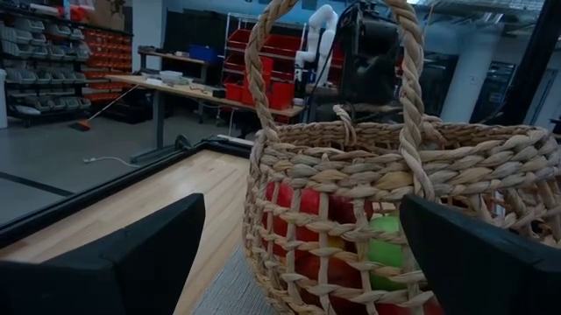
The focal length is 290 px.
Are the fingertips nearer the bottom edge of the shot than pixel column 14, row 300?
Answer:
No.
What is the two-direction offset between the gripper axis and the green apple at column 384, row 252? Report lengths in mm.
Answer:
44mm right; 41mm down.
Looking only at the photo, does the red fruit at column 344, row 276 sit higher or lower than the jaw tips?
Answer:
Lower.
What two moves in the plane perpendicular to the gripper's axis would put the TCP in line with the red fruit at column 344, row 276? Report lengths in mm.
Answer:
24mm right; 60mm down.
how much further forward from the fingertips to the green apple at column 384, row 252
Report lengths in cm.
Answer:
2.7cm.
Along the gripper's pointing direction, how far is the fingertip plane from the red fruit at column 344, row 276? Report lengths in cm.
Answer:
3.1cm.
